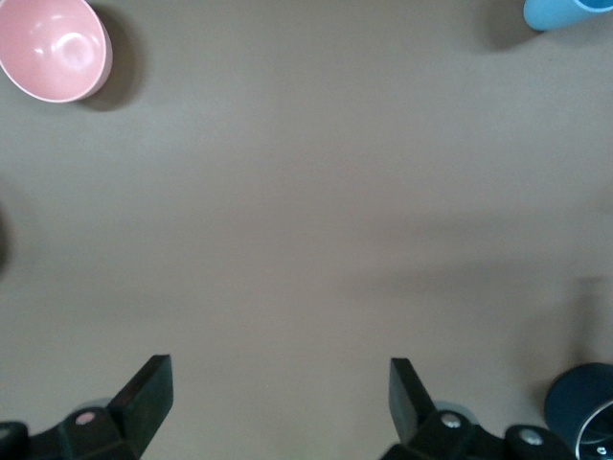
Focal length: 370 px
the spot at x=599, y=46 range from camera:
495 mm
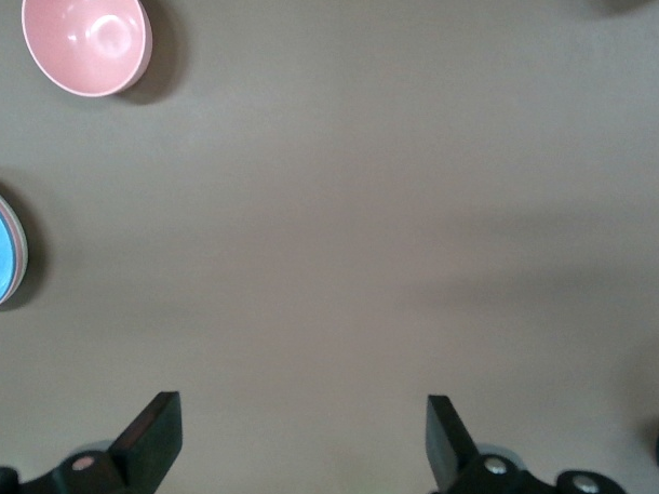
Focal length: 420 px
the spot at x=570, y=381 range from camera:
556 mm
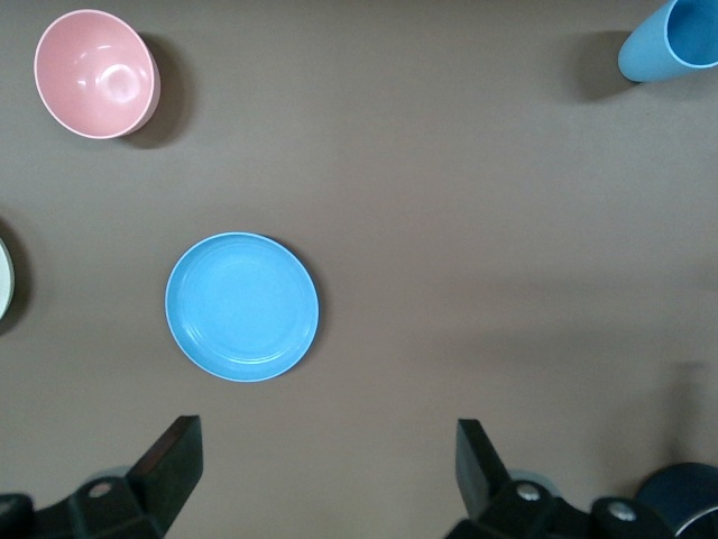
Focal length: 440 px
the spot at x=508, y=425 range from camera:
594 mm
